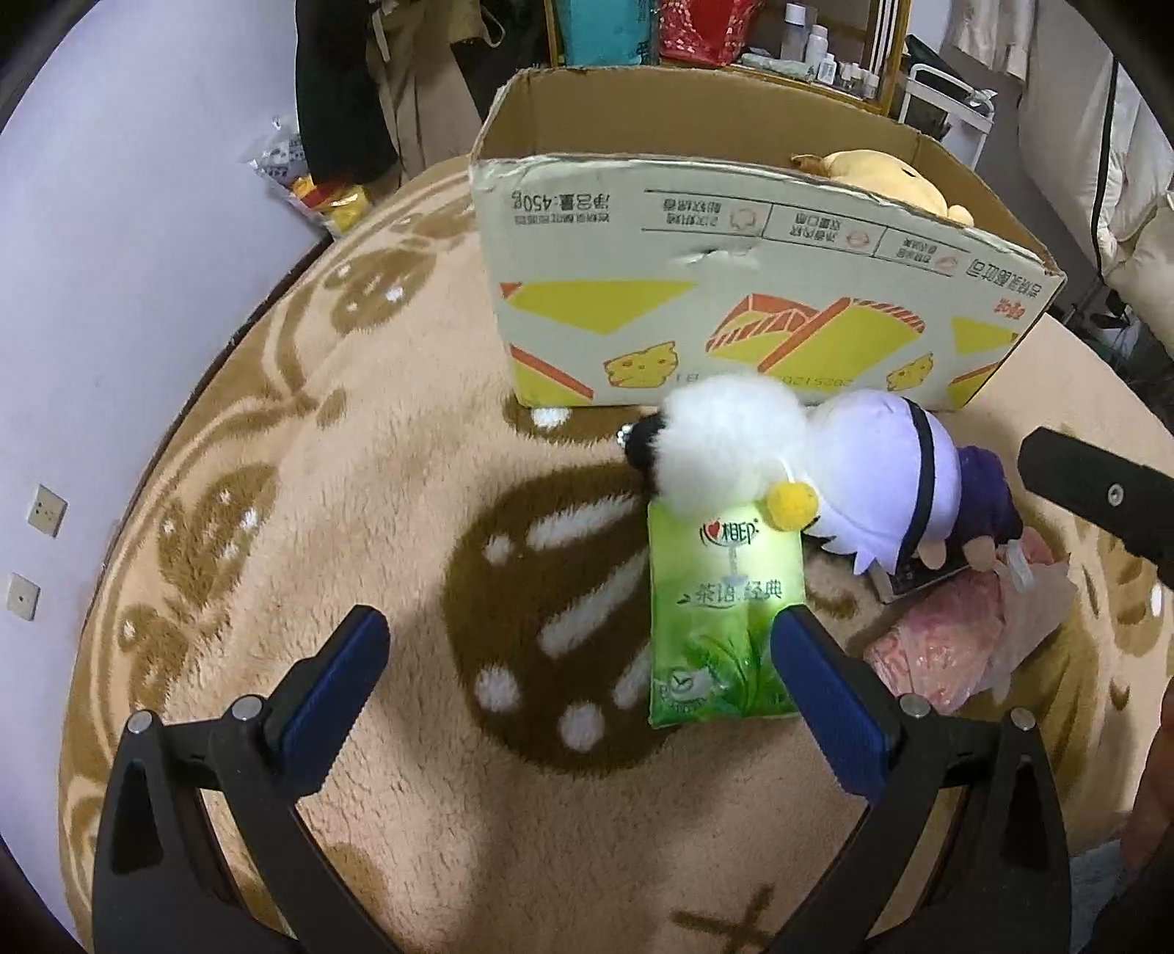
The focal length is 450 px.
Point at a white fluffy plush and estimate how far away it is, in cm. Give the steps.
Location: (726, 448)
Opposite edges: (702, 380), (751, 501)
Size in pixels = √((751 - 702)² + (501 - 380)²) = 131 px
True size ≈ 4.1 cm
Distance from the camera = focal length × true size / size in pixels = 450 × 4.1 / 131 = 14.1 cm
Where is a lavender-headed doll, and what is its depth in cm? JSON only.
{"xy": [895, 478], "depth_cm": 11.9}
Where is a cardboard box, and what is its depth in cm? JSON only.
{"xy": [735, 323], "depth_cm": 14.6}
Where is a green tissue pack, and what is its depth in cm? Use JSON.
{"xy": [720, 617], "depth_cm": 13.3}
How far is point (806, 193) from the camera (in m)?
0.095
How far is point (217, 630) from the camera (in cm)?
16.0
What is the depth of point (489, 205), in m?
0.104
